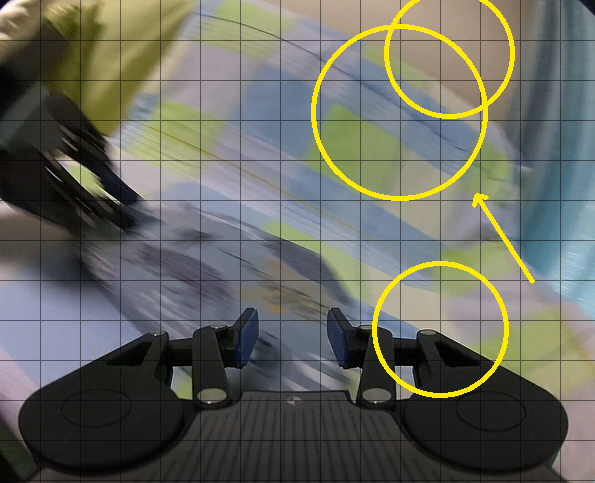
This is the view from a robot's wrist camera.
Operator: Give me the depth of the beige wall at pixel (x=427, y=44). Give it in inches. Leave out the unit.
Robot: 24.4
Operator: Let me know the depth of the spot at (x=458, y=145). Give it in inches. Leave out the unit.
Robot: 20.5
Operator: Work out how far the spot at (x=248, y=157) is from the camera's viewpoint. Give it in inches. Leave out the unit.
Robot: 20.4
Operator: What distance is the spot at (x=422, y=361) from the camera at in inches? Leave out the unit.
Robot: 2.9
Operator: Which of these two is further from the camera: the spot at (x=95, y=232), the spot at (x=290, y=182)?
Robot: spot at (x=290, y=182)
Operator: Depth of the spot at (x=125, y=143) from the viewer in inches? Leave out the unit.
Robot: 19.0
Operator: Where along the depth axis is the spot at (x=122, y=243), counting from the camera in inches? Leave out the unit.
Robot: 8.7
